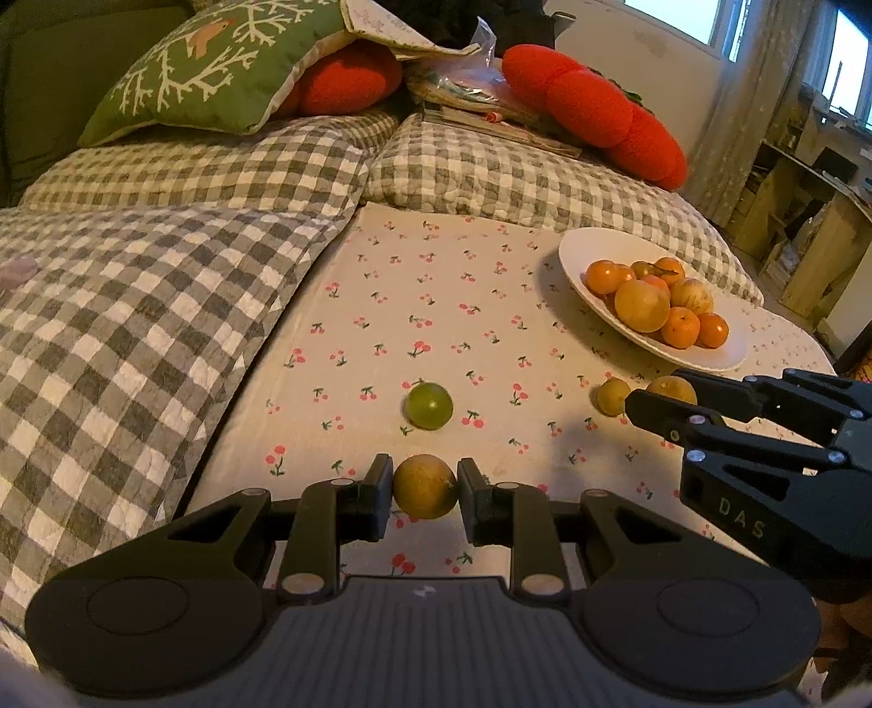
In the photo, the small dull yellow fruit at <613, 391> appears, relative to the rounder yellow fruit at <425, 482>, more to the right.
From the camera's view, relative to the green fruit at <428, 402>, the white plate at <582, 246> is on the right.
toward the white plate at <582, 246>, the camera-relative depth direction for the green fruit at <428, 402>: farther
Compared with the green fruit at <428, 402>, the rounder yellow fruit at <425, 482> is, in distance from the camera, closer.
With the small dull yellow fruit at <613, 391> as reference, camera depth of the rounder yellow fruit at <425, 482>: closer.
